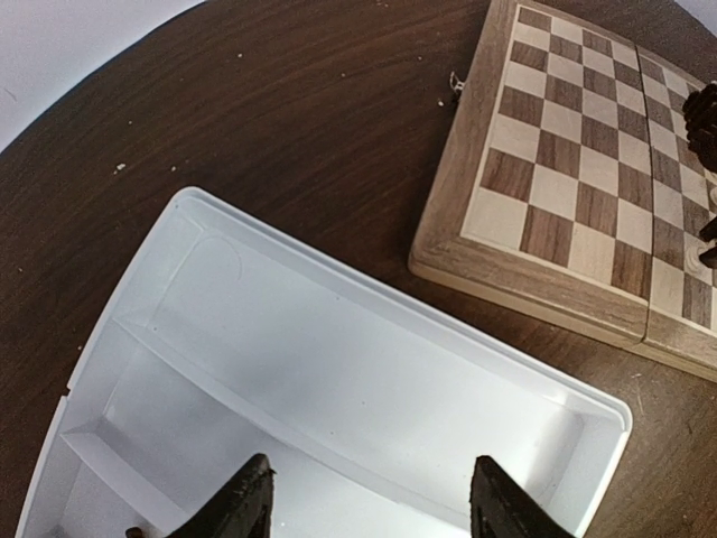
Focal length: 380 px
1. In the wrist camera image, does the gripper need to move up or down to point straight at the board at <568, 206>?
up
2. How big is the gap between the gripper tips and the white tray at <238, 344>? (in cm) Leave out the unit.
13.2
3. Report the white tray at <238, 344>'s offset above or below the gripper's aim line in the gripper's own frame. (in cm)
down by 2.9
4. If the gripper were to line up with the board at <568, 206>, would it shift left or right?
right
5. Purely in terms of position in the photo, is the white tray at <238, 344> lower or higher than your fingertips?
higher
